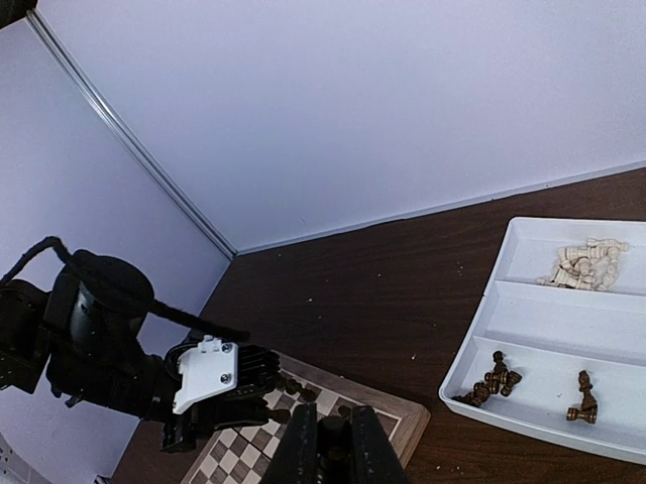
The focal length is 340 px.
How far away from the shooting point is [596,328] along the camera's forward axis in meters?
0.29

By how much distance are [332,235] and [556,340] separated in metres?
0.51

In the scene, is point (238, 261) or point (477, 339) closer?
point (477, 339)

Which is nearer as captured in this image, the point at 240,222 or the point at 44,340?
the point at 44,340

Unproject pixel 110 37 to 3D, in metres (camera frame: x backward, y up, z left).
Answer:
(-0.571, 0.454, 0.491)

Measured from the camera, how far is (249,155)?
706 mm

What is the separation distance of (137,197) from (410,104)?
0.69 metres

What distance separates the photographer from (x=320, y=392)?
423 millimetres

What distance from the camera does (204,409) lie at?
24.5cm

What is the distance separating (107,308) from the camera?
0.594 feet

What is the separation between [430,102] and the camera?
19.61 inches

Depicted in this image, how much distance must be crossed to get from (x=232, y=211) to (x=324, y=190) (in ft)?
0.94

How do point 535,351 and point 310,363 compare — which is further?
point 310,363

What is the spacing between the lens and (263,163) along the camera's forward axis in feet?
2.33

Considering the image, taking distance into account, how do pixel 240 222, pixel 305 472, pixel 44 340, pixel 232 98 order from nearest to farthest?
1. pixel 305 472
2. pixel 44 340
3. pixel 232 98
4. pixel 240 222

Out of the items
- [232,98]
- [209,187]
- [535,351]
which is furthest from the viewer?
[209,187]

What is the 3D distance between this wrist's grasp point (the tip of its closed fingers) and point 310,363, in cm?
43.7

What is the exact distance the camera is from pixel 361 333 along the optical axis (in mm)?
497

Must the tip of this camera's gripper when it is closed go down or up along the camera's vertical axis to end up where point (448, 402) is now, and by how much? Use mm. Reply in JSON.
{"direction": "down", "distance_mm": 114}

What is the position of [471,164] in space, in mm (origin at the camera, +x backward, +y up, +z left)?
(-545, 128, -247)

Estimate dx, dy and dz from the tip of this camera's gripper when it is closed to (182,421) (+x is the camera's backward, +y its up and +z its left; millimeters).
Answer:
(-138, -92, 118)

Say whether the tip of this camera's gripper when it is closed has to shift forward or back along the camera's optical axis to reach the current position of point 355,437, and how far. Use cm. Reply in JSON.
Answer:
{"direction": "back", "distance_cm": 2.0}

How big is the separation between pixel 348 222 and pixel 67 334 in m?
0.61

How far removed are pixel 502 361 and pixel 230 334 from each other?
0.29 metres

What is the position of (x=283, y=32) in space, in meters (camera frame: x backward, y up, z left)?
(-0.491, 0.340, 0.074)

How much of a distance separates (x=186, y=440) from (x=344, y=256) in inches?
18.77

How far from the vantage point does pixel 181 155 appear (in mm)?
774
